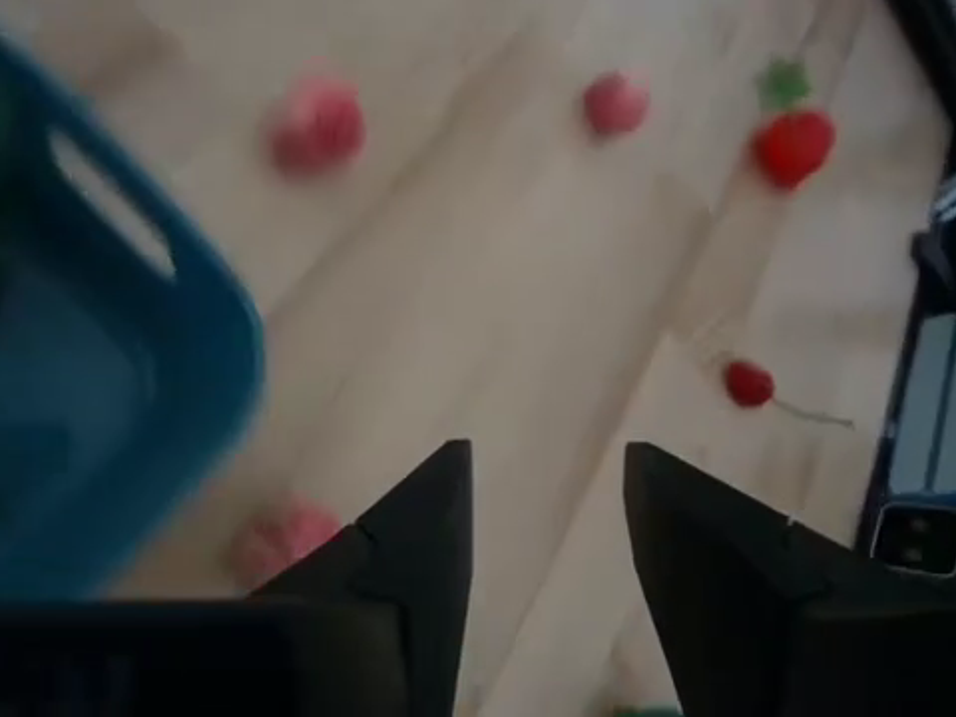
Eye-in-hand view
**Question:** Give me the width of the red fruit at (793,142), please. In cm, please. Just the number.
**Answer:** 4.6

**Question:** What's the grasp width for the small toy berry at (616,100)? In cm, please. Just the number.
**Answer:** 2.8

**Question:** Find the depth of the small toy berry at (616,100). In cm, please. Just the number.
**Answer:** 28.1

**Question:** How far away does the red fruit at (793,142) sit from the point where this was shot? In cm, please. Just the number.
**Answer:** 36.2

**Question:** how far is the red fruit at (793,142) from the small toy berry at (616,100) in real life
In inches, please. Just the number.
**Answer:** 5.6

